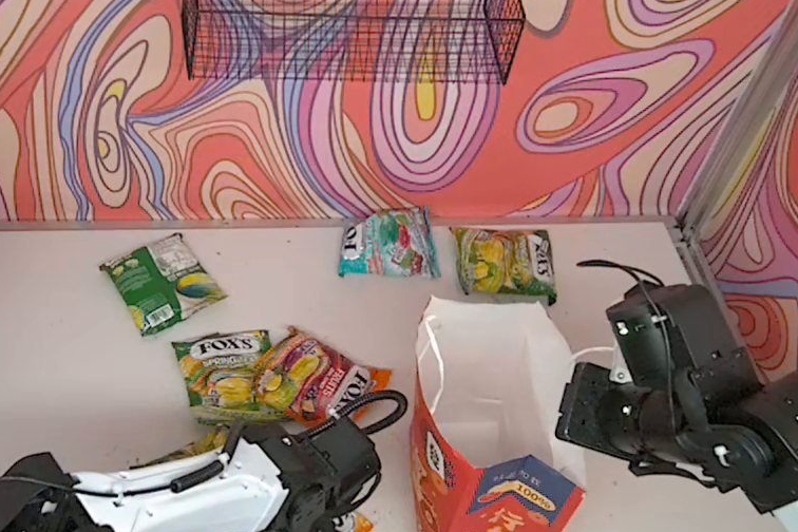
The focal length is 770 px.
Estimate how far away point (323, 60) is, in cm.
108.5
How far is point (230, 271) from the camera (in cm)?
117.4
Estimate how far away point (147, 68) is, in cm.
106.4
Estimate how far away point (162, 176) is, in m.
1.212
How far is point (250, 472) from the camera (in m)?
0.596
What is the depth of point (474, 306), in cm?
78.9
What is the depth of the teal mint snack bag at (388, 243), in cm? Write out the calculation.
Actual size ~ 15.4 cm
Endpoints: (339, 243), (437, 243)
Size in pixels = 437 - 339 = 98 px
Depth = focal length * actual size / size in pixels = 770 * 15.4 / 98 = 121.0 cm
